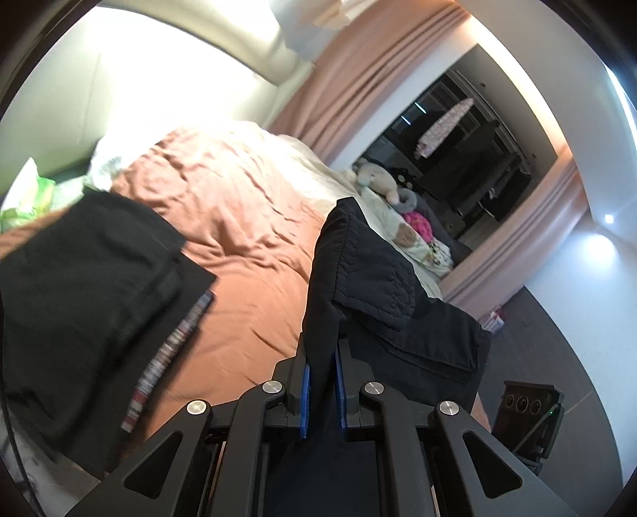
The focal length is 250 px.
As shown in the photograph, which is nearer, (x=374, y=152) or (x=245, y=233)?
(x=245, y=233)

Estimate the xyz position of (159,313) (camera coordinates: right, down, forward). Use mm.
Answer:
(-156, 37, 202)

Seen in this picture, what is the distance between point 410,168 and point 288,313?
2.307 metres

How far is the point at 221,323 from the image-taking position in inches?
16.17

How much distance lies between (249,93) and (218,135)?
2.085 feet

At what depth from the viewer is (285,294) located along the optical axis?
0.595 metres

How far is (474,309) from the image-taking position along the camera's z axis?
1.877 meters

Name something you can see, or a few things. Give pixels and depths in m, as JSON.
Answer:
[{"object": "bed", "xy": [246, 222], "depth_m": 0.557}]

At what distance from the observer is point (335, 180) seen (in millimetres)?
1373

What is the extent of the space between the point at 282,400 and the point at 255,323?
412 millimetres

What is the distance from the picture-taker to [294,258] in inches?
26.89

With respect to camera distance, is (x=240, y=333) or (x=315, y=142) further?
(x=315, y=142)

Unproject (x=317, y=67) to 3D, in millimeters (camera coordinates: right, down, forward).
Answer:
(-11, -1364, 1183)

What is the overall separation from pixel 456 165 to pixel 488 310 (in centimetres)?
133.0

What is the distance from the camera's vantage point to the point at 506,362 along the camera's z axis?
1.568m

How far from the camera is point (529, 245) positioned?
4.960 feet

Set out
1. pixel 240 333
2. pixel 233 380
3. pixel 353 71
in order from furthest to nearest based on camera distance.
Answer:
1. pixel 353 71
2. pixel 240 333
3. pixel 233 380

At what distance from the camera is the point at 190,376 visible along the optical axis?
11.93 inches
